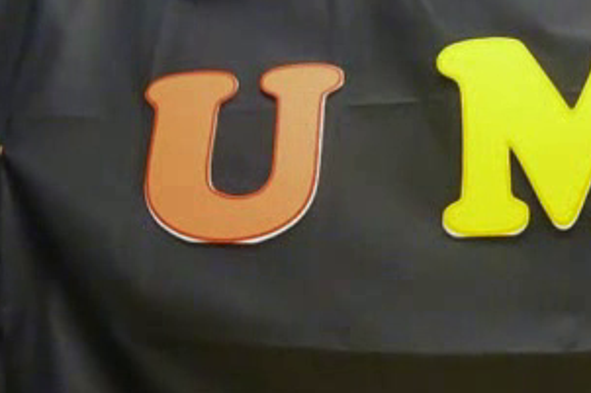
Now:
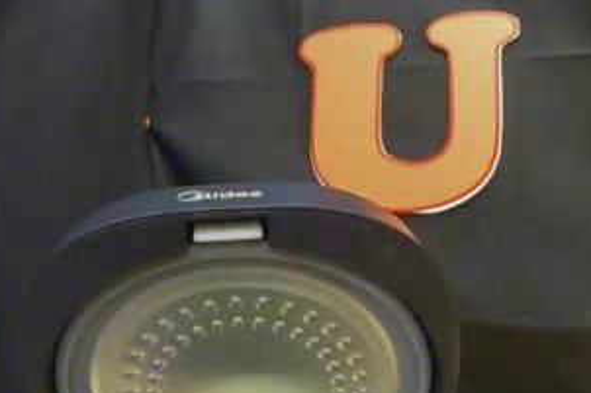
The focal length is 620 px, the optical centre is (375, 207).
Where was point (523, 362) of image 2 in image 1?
[331, 388]
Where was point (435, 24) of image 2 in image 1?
[269, 73]
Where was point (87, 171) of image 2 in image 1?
out of view
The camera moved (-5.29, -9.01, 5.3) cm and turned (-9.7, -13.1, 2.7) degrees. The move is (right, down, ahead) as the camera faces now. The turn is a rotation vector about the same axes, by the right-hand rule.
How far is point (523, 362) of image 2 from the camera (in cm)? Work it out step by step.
Match in image 1: (331, 388)
Lens distortion: too large to triangulate
Depth by eye ≈ 73.7 cm
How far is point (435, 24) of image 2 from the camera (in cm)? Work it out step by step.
Match in image 1: (269, 73)
Lens distortion: too large to triangulate
Depth by eye ≈ 78.0 cm
